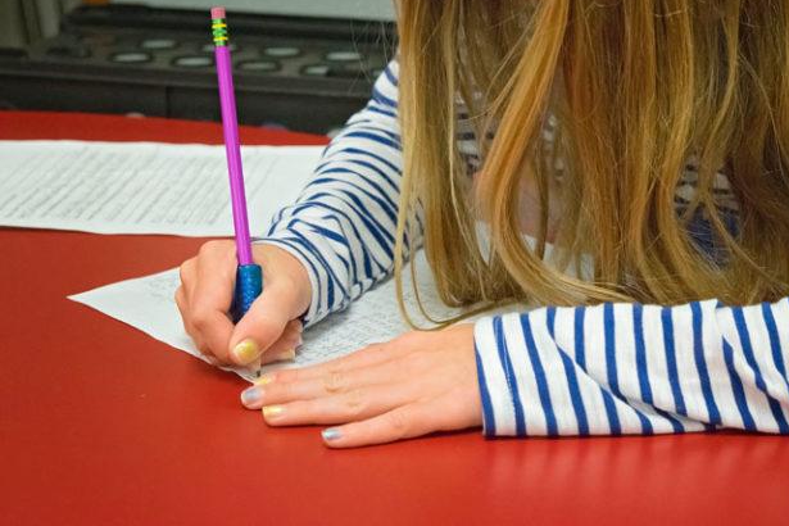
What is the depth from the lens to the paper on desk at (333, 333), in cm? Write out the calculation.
Opposite edges: (133, 327), (512, 308)
True span parallel to the image plane ≈ 20.2 cm
Span in pixels = sqrt((512 - 133)^2 + (327 - 308)^2) = 379 px
Focal length ≈ 2310 px
Depth = focal length * true span / span in pixels = 2310 * 20.2 / 379 = 123.1 cm
